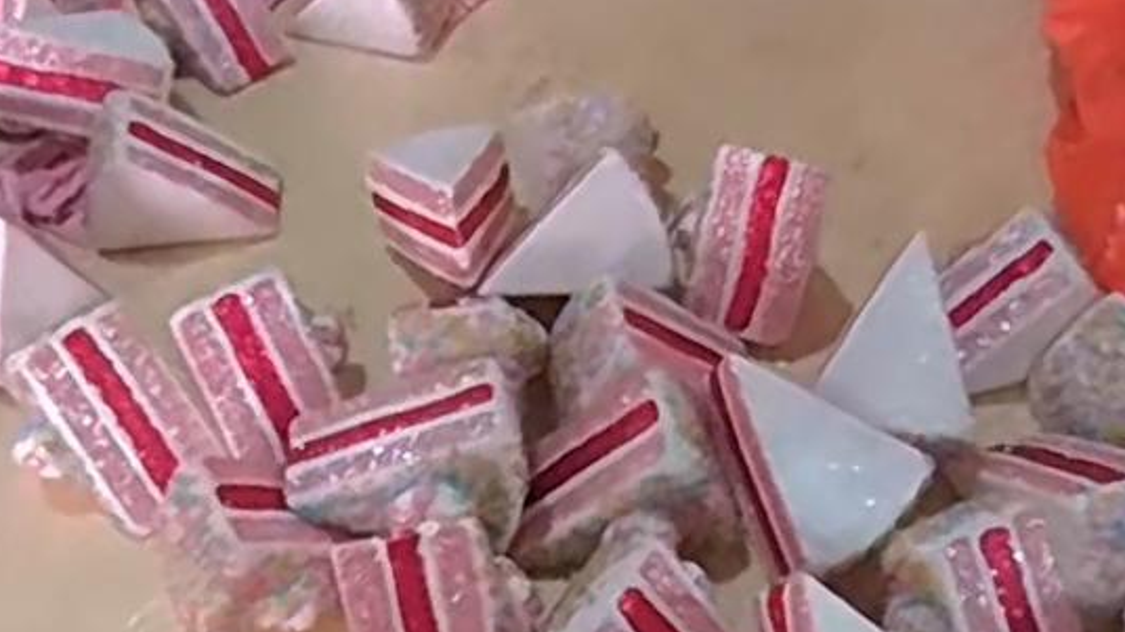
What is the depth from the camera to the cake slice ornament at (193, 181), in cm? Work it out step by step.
Edges: (86, 183), (282, 183)
Real size across the view ~ 9.6 cm
Apparent size = 282 - 86 = 196 px
Focal length ~ 1260 px
Distance from the camera = focal length * real size / apparent size = 1260 * 9.6 / 196 = 61.7 cm
